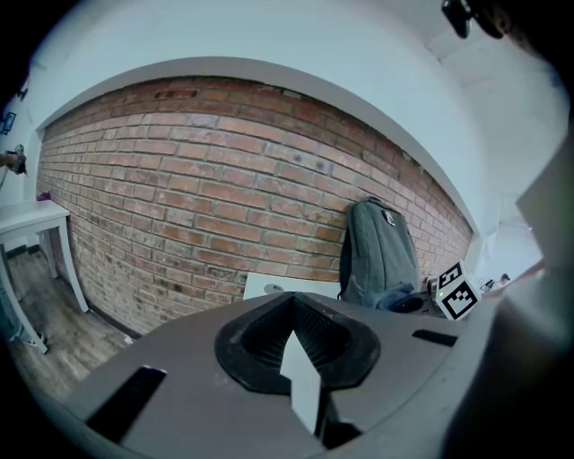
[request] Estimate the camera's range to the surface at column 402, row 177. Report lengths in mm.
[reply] 522 mm or so.
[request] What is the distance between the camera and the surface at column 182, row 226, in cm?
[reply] I'd estimate 40.1 cm.
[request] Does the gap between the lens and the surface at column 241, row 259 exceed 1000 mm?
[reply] no
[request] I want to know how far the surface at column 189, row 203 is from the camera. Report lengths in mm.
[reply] About 393 mm from the camera.
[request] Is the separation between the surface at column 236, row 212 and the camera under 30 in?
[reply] yes
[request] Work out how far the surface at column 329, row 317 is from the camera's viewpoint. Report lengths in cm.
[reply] Roughly 6.7 cm.
